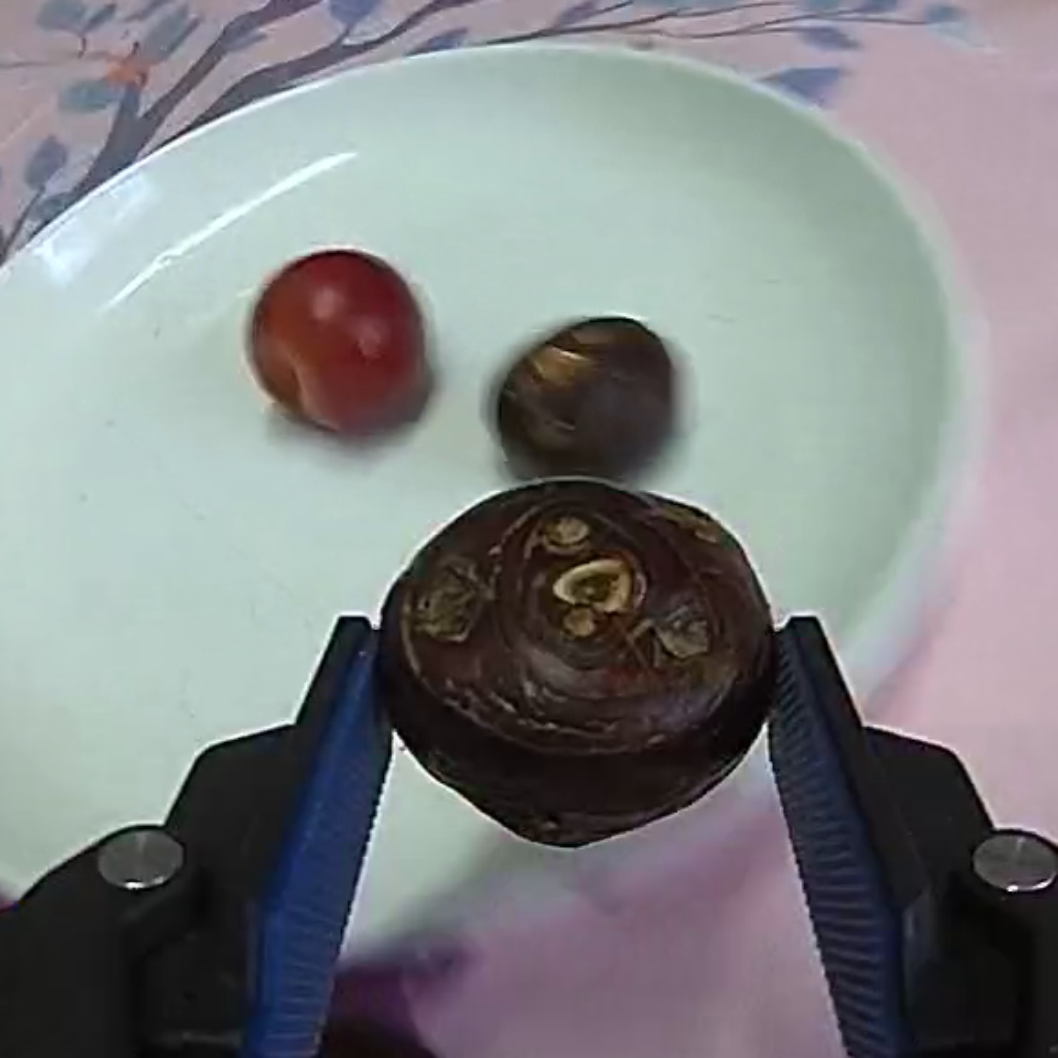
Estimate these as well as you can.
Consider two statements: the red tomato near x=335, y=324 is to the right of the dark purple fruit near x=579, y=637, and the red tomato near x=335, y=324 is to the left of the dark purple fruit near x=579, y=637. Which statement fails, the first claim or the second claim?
The first claim.
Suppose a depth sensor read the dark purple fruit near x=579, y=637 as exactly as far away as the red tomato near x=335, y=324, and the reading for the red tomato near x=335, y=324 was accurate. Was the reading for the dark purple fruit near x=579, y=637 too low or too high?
Too high.
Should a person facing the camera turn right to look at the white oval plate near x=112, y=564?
Yes.
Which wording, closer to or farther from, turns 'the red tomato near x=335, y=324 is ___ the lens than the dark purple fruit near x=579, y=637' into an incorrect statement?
Closer to.
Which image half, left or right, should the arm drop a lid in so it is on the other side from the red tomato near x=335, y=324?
Right.
